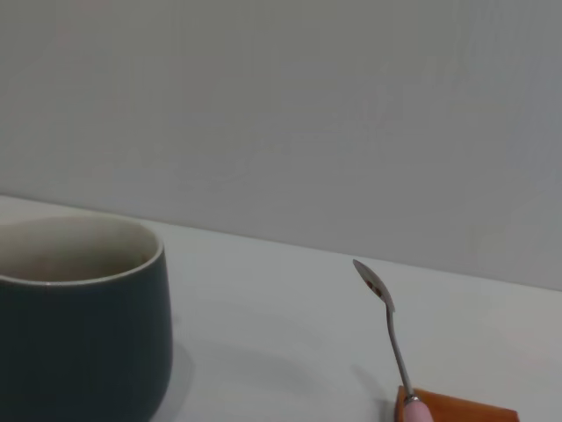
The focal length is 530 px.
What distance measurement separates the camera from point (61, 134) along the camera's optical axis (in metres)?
0.48

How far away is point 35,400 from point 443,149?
33.6 centimetres

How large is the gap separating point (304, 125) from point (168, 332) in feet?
0.78

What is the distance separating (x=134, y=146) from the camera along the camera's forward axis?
0.47m

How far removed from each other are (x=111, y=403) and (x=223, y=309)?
149 mm

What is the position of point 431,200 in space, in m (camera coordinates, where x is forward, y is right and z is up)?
(0.448, 0.121, 0.010)

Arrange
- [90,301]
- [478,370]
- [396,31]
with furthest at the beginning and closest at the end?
[396,31]
[478,370]
[90,301]

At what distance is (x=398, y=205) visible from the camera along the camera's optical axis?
17.89 inches

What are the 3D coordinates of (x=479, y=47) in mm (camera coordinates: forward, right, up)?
(396, 142, 121)

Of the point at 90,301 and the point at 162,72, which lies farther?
the point at 162,72

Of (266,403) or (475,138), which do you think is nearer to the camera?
(266,403)

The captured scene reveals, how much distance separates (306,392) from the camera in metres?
0.29

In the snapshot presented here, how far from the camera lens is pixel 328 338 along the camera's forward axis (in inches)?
13.70

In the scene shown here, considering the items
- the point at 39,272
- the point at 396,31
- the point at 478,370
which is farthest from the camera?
the point at 396,31

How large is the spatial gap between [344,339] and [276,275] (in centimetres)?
9.6

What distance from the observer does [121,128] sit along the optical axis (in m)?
0.47

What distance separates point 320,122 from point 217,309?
0.17m

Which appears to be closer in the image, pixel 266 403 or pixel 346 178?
pixel 266 403

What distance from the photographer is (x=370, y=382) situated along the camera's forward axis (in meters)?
0.31

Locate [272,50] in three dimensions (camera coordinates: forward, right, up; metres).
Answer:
(0.420, -0.011, 0.127)

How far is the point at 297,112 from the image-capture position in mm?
437

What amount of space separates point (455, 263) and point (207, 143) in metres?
0.24

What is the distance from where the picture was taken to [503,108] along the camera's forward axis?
41.0 centimetres
